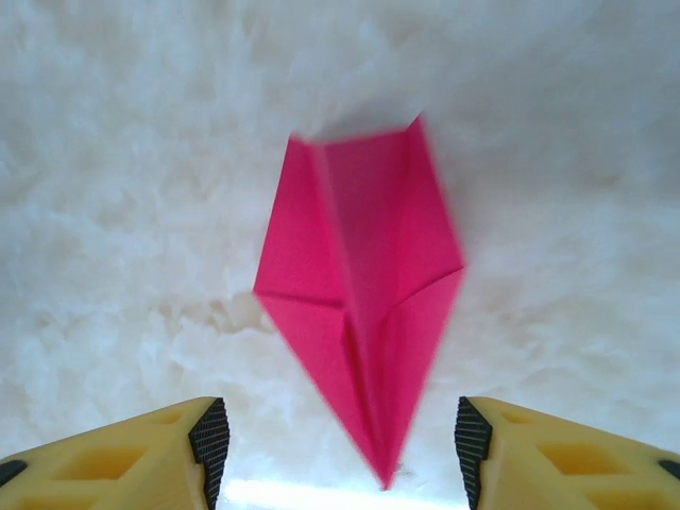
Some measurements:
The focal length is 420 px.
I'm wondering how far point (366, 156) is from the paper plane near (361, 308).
8.5 cm
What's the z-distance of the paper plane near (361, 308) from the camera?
22.4 cm
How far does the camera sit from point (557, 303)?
22.1 cm
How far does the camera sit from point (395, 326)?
22.5 cm
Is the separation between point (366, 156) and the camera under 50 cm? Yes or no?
Yes
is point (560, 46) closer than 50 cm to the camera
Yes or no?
Yes
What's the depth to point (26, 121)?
29.8 cm
